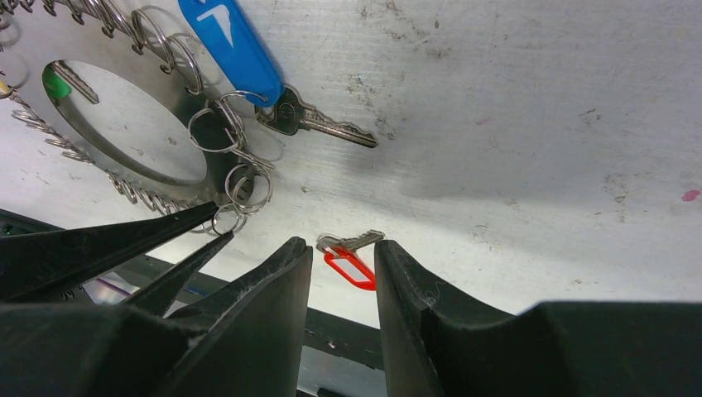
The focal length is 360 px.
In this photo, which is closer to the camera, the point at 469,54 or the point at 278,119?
the point at 469,54

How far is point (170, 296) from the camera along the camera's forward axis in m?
0.17

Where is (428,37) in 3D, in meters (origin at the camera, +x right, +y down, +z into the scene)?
(0.023, -0.046, 0.103)

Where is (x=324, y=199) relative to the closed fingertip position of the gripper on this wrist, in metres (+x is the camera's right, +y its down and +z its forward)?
(-0.009, -0.017, 0.037)

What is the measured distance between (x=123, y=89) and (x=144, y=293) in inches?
3.84

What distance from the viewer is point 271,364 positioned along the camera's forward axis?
80 mm

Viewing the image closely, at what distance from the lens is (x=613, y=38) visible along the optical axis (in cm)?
8.8

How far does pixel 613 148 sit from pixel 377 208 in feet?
0.32

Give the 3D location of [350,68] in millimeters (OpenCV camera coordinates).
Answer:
(1, -44, 120)

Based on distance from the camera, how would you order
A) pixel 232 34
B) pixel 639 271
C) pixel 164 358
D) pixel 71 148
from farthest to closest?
1. pixel 71 148
2. pixel 639 271
3. pixel 232 34
4. pixel 164 358

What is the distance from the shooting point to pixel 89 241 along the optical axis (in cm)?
14.5

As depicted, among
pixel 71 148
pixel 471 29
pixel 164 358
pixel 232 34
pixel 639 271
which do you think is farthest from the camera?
pixel 71 148

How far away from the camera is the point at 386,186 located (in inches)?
6.35

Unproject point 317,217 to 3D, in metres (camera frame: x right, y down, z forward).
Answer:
(-0.017, 0.011, 0.201)

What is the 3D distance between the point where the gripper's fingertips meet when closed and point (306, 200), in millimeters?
50

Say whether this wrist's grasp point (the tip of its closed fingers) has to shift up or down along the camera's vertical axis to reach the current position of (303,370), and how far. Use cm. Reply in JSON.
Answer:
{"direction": "down", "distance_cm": 25.8}

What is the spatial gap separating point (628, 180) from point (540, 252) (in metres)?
0.05

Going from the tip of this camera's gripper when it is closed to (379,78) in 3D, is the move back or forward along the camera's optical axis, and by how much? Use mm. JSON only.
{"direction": "back", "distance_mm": 30}

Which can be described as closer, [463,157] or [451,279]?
[463,157]

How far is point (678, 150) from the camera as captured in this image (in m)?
0.10

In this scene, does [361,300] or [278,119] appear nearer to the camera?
[278,119]

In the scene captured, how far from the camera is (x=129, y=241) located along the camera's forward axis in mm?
159

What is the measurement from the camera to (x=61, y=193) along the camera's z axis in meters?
0.33

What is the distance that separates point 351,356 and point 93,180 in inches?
12.06

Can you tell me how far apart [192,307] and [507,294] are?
6.82 inches

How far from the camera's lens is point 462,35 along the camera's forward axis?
100 mm

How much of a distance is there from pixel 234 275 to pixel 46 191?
7.68 inches
